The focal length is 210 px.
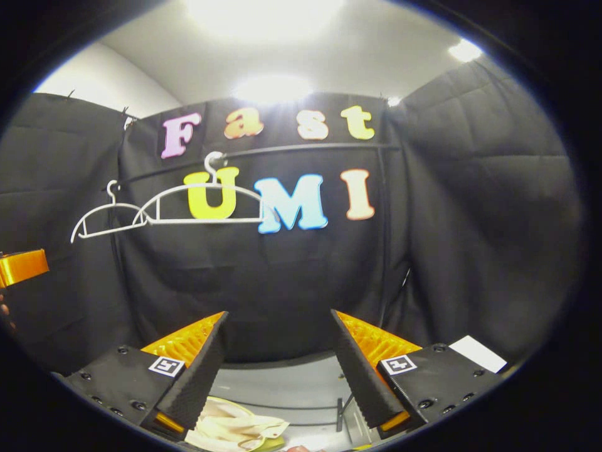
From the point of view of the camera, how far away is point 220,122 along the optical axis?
95.8cm

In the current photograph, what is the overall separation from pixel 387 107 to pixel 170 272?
1.864 metres

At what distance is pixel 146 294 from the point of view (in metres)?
0.879

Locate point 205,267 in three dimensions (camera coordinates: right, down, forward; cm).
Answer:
(-53.0, 26.5, 100.6)

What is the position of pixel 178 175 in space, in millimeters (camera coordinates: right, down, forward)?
(-682, -332, 947)

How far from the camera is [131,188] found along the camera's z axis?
34.15 inches

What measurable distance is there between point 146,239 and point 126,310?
1.912ft

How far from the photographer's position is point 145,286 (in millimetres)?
882

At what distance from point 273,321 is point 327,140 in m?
1.253

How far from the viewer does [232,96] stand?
952 mm

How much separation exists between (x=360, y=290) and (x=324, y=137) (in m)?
1.061

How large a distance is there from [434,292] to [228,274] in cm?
113.0

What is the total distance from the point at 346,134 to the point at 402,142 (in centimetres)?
36.8

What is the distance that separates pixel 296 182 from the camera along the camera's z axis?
101.9 centimetres

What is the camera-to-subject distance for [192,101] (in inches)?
72.38

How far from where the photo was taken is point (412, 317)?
96.2cm

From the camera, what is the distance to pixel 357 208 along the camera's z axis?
1.076 metres

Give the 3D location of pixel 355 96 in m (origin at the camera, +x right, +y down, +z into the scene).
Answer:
(0.396, -0.987, 1.055)
